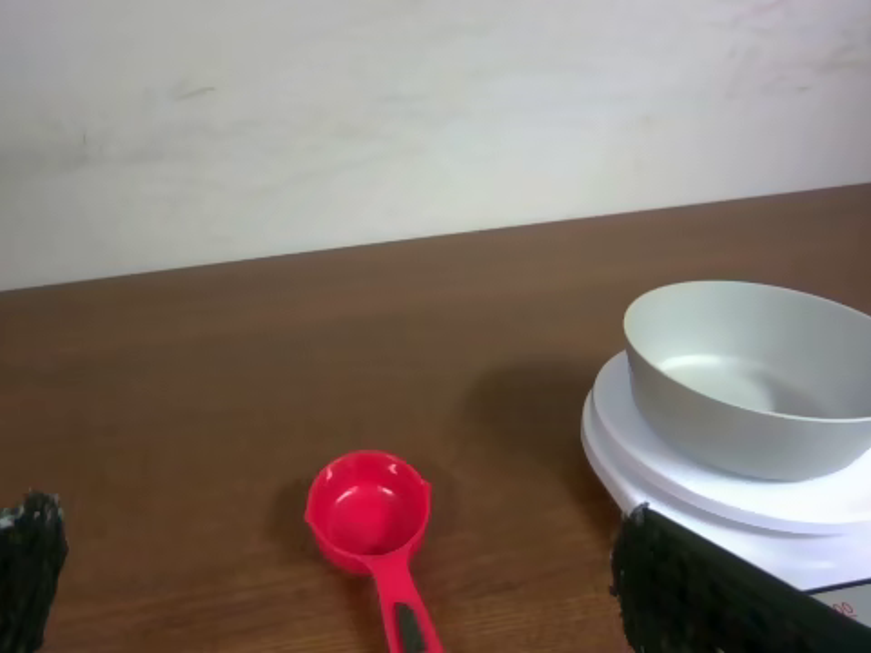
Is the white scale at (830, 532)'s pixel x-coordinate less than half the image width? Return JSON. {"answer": "no"}
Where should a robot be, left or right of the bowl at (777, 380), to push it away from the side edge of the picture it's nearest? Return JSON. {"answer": "right"}
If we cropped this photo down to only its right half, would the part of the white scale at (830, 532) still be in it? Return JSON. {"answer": "yes"}
